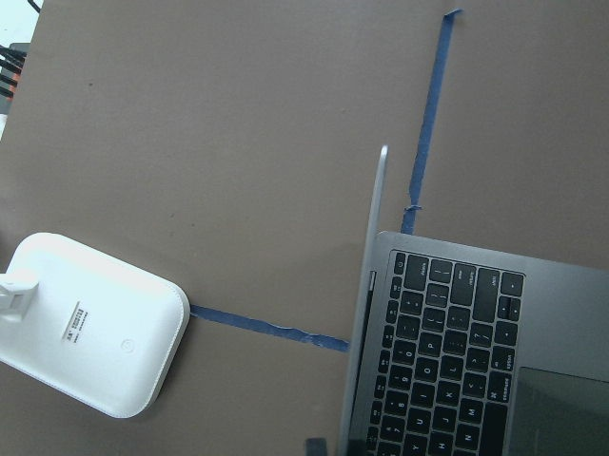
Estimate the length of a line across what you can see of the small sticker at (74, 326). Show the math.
Real size ≈ 2.9 cm
Endpoints: (69, 341), (82, 308)
Size in pixels = sqrt((82 - 69)^2 + (341 - 308)^2) = 35 px
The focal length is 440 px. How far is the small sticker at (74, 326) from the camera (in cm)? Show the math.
Distance from the camera = focal length * real size / size in pixels = 440 * 2.9 / 35 = 36.5 cm
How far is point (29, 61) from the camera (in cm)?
44.8
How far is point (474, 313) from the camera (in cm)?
30.8
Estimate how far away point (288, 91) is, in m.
0.409
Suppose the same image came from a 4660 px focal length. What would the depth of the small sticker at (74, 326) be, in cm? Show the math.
Distance from the camera = focal length * real size / size in pixels = 4660 * 2.9 / 35 = 386.1 cm
